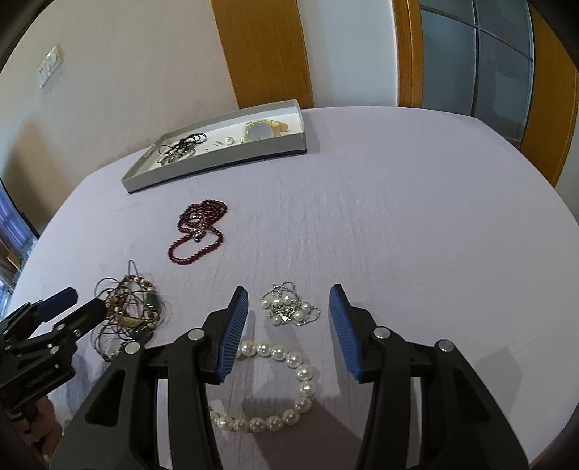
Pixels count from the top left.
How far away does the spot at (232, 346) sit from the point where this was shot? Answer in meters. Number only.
0.08
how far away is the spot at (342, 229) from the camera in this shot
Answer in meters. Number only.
0.17
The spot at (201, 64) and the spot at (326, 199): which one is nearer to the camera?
spot at (326, 199)
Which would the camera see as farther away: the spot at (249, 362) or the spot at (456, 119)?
spot at (456, 119)
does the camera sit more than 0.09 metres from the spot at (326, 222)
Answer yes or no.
Yes.
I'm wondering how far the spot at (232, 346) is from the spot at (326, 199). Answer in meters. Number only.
0.15
